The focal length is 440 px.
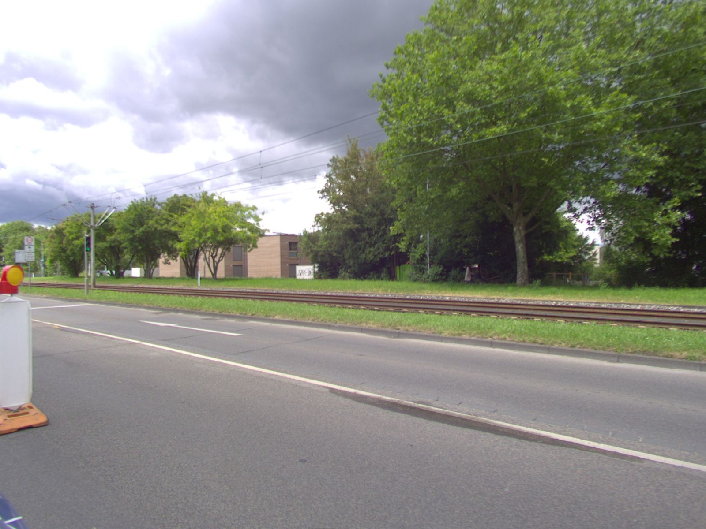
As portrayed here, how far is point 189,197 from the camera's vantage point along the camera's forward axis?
1703 inches

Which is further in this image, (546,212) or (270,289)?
(270,289)

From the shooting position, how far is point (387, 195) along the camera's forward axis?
35.0 metres

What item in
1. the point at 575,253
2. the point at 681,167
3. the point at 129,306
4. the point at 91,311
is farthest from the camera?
the point at 575,253

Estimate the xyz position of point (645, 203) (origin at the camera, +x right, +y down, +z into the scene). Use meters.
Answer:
(13.47, -2.73, 21.18)

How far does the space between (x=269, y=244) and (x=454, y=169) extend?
1482 inches

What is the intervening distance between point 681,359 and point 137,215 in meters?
43.5

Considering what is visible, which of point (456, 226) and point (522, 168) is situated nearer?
point (522, 168)

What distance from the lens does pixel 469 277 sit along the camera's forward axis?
3028 cm

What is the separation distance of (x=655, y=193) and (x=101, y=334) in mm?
26386

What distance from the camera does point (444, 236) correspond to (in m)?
27.8

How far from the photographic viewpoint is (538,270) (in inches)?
1273

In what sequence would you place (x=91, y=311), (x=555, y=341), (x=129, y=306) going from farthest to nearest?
(x=129, y=306) > (x=91, y=311) > (x=555, y=341)

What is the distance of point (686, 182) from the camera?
20.9 m

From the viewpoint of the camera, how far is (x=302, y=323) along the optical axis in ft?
37.2

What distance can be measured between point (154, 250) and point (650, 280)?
42.2 meters

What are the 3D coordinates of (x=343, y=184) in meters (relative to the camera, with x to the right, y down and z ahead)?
(-0.87, -6.41, 36.34)

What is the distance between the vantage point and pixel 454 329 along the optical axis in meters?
9.17

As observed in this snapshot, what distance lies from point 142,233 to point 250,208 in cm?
1215

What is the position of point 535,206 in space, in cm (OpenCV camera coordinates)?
(1034, -322, 2578)

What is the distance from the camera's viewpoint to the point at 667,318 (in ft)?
44.5

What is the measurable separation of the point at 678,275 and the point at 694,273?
81.2 inches

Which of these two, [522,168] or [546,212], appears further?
[546,212]
